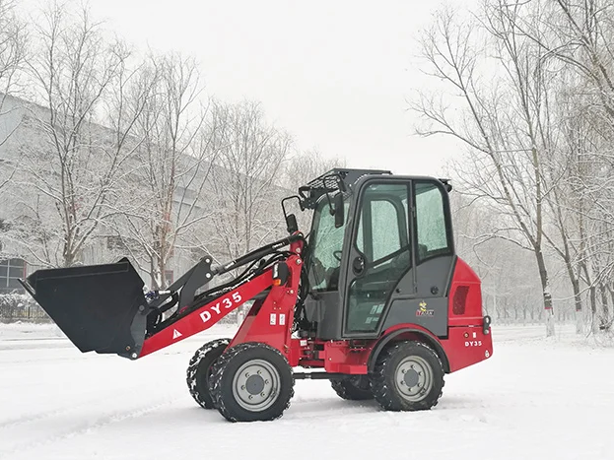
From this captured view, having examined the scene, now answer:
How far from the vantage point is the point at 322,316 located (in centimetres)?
780

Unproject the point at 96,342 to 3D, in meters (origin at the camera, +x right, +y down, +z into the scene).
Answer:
(-2.17, 1.16, 6.67)

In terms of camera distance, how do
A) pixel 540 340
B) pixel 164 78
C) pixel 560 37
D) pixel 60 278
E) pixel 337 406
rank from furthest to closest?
1. pixel 164 78
2. pixel 540 340
3. pixel 560 37
4. pixel 337 406
5. pixel 60 278

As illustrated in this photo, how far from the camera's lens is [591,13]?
18.6 m

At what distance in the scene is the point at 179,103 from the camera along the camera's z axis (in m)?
30.3

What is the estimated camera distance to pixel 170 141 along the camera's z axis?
100 ft

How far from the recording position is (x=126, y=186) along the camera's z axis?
2808cm

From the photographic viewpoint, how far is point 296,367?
821 centimetres

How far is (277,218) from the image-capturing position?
3893 cm

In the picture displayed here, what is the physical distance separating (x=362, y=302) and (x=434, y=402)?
1430 mm

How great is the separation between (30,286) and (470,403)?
210 inches

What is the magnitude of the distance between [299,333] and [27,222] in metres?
25.1

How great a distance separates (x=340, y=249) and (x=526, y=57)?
2056cm

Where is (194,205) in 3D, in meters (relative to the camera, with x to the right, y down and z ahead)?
(-5.91, -1.29, 34.24)

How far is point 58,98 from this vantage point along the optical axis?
82.5 feet

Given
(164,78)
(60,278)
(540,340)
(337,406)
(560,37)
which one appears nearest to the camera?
(60,278)

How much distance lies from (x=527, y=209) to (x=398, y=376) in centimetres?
2069

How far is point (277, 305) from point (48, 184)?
802 inches

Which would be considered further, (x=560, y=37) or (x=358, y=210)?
(x=560, y=37)

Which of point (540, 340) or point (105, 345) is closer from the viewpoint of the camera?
point (105, 345)

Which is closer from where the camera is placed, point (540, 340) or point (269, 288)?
point (269, 288)

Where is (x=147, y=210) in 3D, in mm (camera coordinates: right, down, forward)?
(-6730, -830, 27398)

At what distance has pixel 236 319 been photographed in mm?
40040
